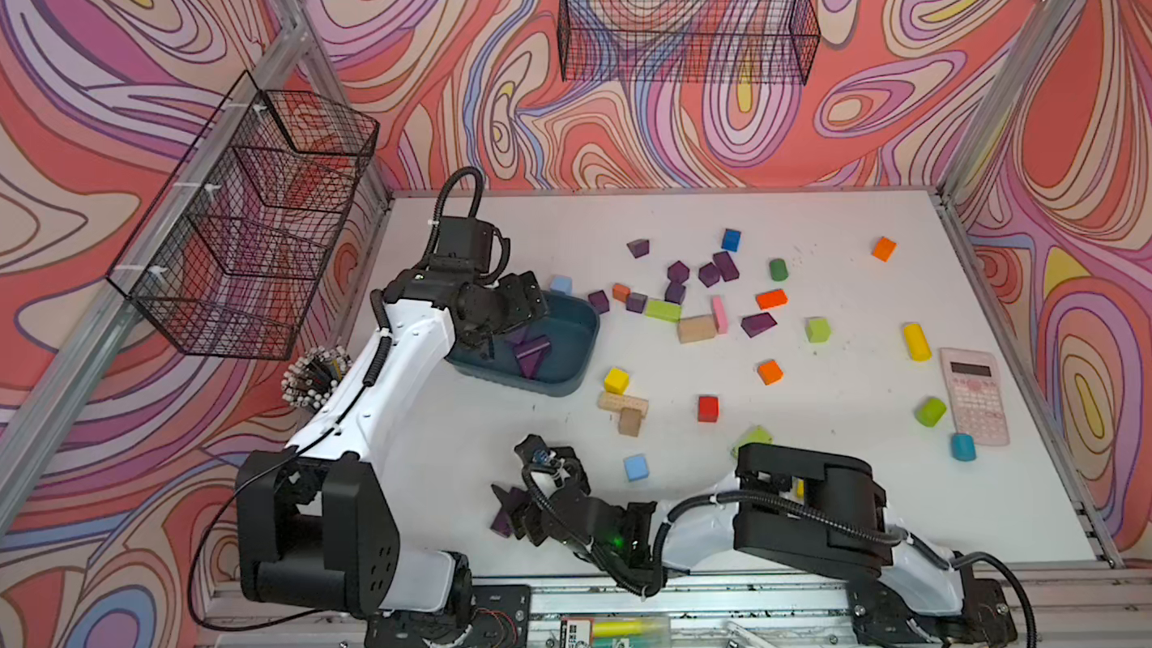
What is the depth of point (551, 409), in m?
0.932
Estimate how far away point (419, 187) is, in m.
1.259
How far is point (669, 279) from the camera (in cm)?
108.9
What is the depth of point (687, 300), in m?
1.063
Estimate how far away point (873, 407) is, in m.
0.926
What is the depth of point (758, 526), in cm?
50.7
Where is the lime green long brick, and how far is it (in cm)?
(666, 310), 104.3 cm
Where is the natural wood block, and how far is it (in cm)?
(691, 330), 101.0 cm
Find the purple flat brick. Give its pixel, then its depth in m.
(753, 325), 1.018 m
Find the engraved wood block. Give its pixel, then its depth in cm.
(612, 402), 92.2 cm
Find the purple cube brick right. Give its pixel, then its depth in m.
(727, 268), 1.096 m
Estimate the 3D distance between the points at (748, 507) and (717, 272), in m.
0.587
